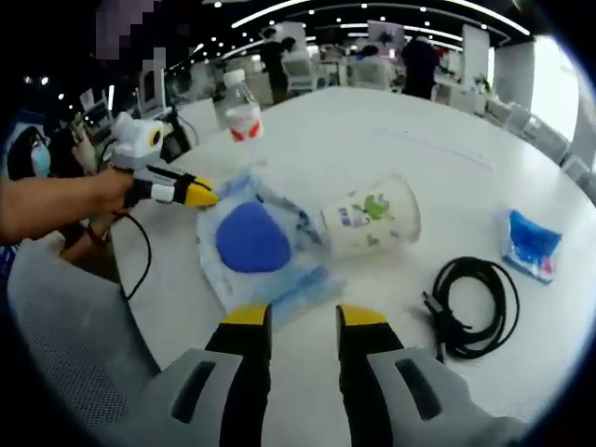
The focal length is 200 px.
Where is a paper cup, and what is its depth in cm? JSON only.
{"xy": [368, 216], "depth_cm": 15.0}
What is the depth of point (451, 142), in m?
0.353
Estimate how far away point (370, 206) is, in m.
0.152
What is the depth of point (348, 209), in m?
0.153
